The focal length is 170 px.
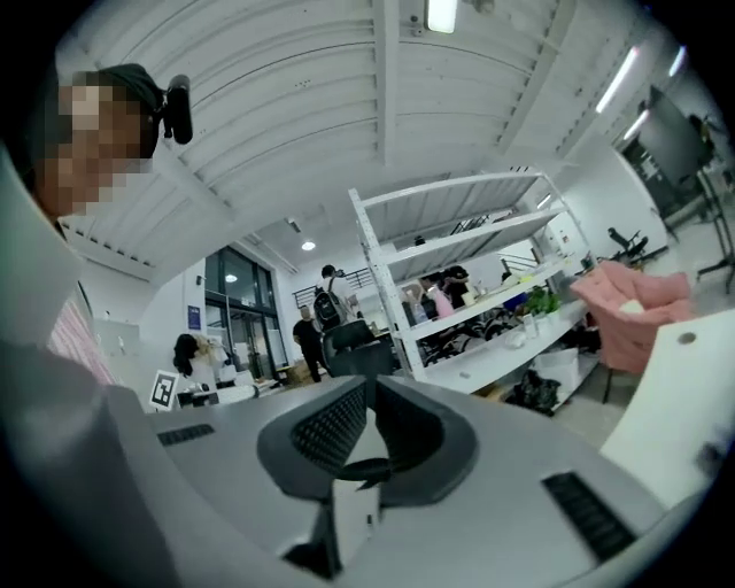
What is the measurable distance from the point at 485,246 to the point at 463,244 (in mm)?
384

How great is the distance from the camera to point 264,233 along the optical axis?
4883 mm

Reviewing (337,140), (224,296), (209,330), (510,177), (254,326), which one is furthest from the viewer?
(254,326)

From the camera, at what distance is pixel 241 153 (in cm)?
109.0

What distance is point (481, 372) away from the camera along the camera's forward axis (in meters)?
0.763

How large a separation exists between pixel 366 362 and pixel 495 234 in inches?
51.87

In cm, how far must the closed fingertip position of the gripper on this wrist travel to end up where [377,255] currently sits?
82.5

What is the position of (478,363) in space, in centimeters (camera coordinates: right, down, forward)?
(67.7, 44.4, 90.6)

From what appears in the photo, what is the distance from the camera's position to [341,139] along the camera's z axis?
134.7cm

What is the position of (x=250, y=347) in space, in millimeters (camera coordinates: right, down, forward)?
(-3051, 1488, 3928)

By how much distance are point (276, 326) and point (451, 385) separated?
6016 millimetres

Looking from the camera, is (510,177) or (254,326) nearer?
(510,177)

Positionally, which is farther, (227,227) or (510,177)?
(227,227)

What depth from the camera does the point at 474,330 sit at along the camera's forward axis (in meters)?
2.020

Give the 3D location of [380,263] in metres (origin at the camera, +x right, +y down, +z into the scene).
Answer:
(0.069, -0.140, 0.879)

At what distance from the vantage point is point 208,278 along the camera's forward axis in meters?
3.203

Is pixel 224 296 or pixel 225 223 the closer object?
pixel 225 223

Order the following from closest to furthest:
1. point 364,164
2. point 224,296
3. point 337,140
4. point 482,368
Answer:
1. point 482,368
2. point 337,140
3. point 364,164
4. point 224,296

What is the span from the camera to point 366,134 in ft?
4.484

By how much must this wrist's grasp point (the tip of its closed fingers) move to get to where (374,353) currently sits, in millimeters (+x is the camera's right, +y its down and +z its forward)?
(61, 383, 1061)

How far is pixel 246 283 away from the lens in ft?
15.296

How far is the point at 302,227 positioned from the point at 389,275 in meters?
5.433

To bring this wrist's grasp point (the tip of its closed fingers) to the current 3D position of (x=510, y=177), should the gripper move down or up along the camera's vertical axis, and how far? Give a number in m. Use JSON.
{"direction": "up", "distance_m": 0.979}

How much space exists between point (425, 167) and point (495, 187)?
37.18 inches

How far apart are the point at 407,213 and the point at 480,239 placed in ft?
1.884

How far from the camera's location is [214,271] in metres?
3.451

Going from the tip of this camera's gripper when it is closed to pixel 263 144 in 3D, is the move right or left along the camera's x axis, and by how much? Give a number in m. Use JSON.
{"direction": "left", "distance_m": 0.903}
